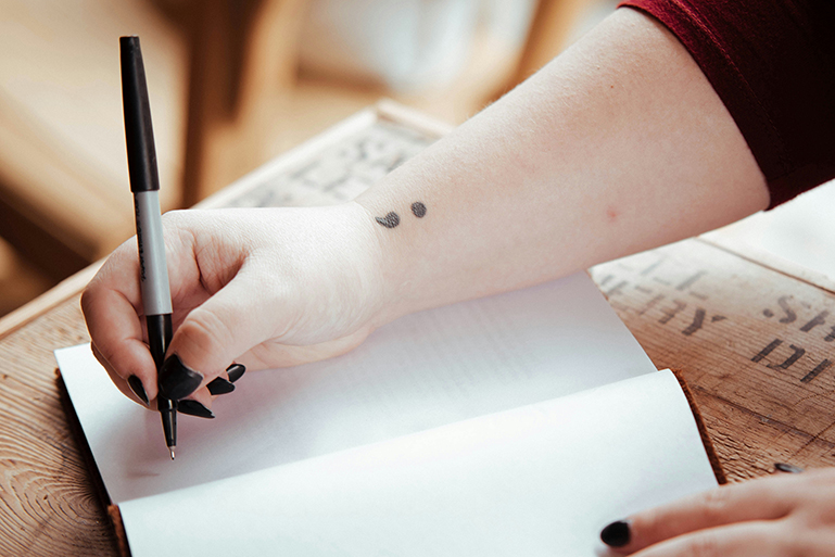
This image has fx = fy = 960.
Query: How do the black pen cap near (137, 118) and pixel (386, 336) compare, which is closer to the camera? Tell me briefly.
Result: Should be the black pen cap near (137, 118).
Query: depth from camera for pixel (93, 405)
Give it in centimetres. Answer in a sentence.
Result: It's 37.9 cm away.
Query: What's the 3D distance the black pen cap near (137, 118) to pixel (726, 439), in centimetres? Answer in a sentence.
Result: They're about 25.4 cm apart.
